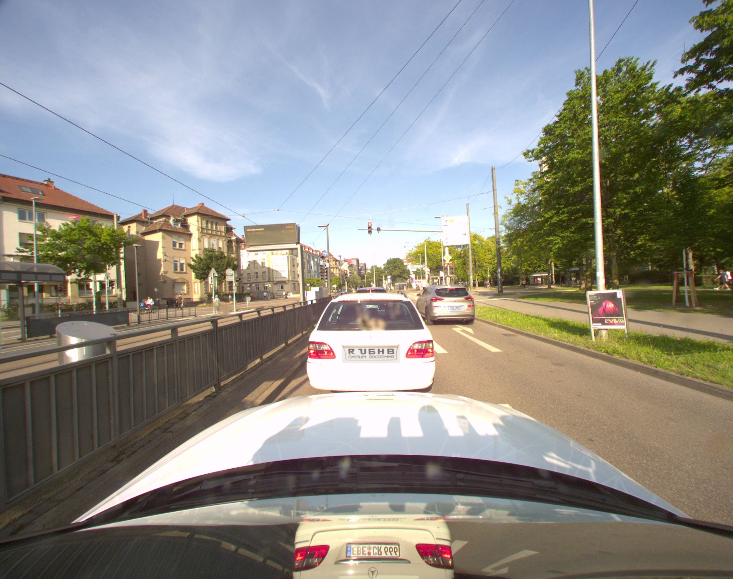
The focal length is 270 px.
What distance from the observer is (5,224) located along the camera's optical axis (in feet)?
98.3

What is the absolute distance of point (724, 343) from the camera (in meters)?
5.29

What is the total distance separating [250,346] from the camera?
15.5 feet

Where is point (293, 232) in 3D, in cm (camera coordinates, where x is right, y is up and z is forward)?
(-244, 173, 861)

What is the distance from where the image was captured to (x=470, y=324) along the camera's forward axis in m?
10.9

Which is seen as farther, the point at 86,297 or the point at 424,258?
the point at 424,258

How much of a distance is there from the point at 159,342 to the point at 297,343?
4297 millimetres

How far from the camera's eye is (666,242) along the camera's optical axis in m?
11.1

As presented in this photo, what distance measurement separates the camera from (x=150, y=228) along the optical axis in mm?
44765

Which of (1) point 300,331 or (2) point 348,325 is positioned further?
(1) point 300,331

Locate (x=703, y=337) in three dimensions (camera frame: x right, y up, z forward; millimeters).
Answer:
(7296, -1066, 6024)

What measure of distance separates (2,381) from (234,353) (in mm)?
5688

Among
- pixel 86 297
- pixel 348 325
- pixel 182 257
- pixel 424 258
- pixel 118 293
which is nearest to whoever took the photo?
pixel 348 325

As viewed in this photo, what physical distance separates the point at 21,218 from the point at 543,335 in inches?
2127

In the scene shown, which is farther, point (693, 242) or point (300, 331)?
point (693, 242)

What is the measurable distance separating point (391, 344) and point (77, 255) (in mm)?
38922

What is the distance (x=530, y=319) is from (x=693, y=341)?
473 cm

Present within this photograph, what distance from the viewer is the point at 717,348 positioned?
4954 mm

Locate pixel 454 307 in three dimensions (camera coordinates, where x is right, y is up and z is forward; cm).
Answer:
(319, -75, 1061)

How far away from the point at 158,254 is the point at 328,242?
1735 inches

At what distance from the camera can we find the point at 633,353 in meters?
5.24

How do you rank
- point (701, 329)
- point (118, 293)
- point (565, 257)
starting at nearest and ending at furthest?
point (701, 329) → point (565, 257) → point (118, 293)

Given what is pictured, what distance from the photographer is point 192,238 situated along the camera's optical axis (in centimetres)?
4756
